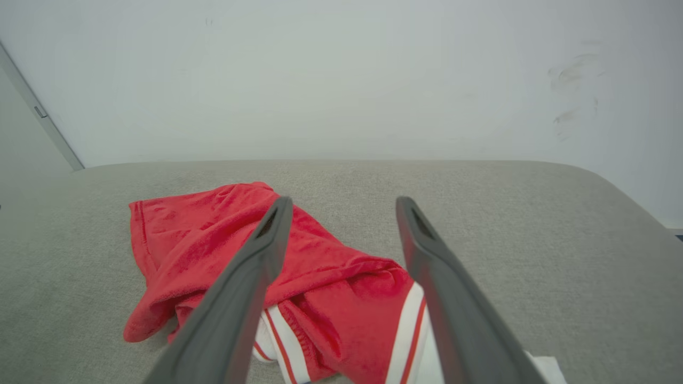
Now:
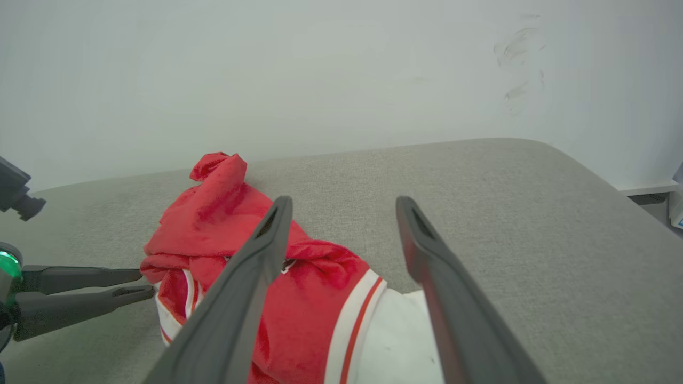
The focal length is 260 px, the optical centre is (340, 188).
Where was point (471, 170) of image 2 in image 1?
[518, 193]
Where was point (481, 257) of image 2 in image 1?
[526, 280]
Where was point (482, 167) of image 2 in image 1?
[529, 191]
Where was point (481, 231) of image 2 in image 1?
[527, 254]
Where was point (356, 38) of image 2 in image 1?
[410, 50]
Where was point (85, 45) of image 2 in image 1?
[156, 37]
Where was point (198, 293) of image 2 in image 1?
hidden
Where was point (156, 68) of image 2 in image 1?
[218, 64]
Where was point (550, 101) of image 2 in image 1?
[602, 129]
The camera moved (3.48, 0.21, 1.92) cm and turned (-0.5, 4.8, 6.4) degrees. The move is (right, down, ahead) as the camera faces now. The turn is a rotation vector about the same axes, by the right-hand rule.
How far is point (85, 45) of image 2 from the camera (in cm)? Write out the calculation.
In image 1: (156, 37)
Lens distortion: too large to triangulate
Depth by eye ≈ 52.6 cm
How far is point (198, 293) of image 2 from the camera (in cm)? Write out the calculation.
In image 1: hidden, so can't triangulate
Depth by eye ≈ 19.7 cm
